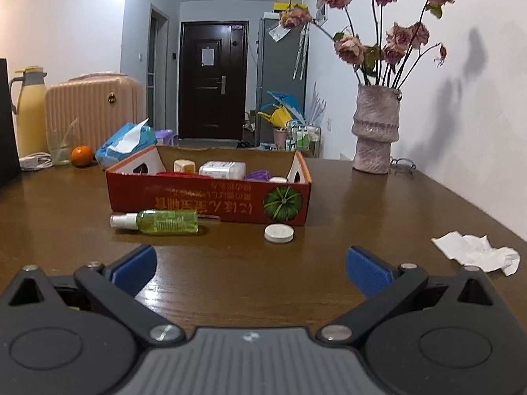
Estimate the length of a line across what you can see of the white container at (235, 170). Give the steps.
True size ≈ 9.2 cm
Opposite edges: (199, 169), (246, 171)
Size in pixels = √((246 − 199)² + (171 − 169)²) = 47 px
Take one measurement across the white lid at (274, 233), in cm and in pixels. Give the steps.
True size ≈ 4.0 cm
Opposite edges: (264, 233), (293, 233)
Size in pixels = 293 − 264 = 29 px
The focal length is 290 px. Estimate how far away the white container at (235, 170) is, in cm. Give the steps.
Distance from the camera = focal length × true size / size in pixels = 290 × 9.2 / 47 = 56.8 cm
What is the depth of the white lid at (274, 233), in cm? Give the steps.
Distance from the camera = focal length × true size / size in pixels = 290 × 4.0 / 29 = 40.0 cm
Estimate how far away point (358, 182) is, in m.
0.669
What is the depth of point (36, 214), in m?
0.414
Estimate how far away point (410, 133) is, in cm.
88.9
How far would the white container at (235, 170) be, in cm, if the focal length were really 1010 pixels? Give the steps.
Distance from the camera = focal length × true size / size in pixels = 1010 × 9.2 / 47 = 197.7 cm
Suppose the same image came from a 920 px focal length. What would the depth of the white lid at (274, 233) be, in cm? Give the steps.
Distance from the camera = focal length × true size / size in pixels = 920 × 4.0 / 29 = 126.9 cm
